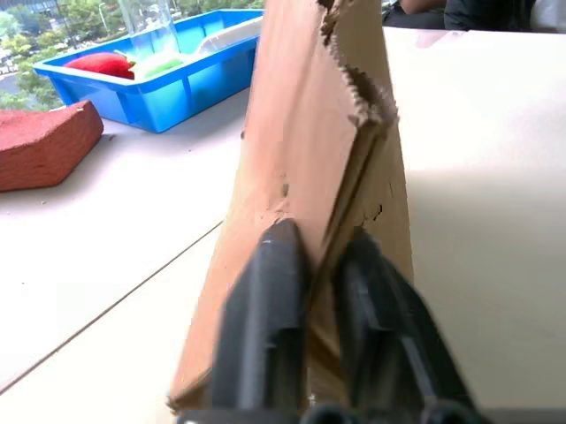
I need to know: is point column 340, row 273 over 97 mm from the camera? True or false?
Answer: False.
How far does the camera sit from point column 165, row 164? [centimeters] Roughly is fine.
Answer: 34 cm.
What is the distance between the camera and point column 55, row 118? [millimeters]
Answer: 332 mm.
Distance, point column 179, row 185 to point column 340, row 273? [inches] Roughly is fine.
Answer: 10 in.
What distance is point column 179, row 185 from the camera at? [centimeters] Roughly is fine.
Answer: 30 cm.
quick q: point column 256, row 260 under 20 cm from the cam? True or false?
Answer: True.
